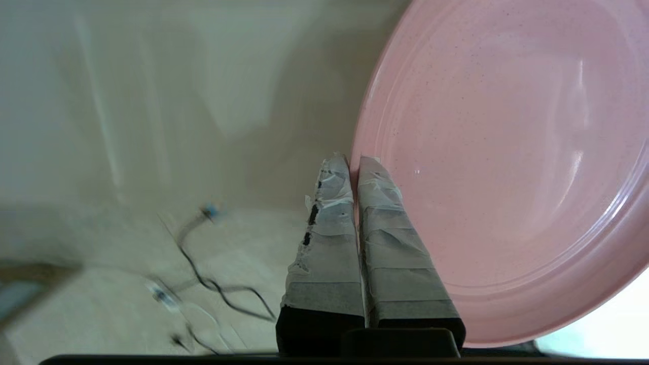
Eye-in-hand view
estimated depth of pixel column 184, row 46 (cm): 17.6
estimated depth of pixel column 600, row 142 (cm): 17.6
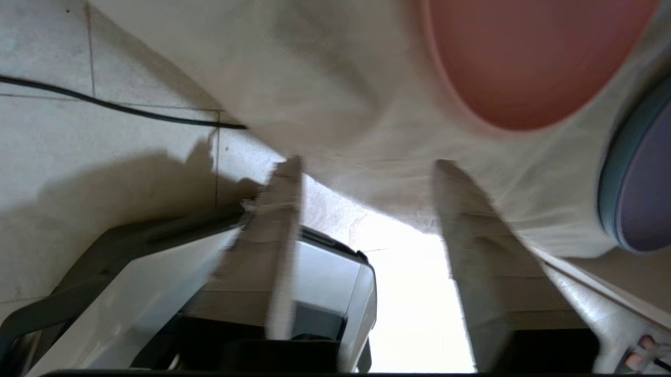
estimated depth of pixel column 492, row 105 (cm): 23.9
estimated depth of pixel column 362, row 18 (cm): 18.6
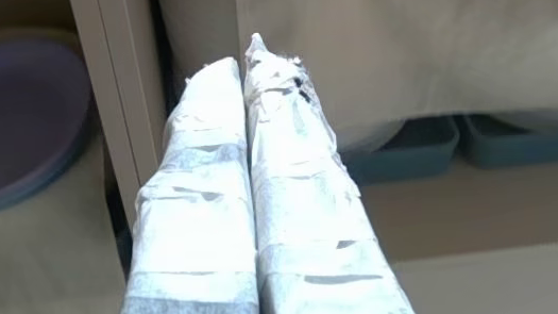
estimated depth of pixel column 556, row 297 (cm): 66.5
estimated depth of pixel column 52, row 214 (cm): 54.3
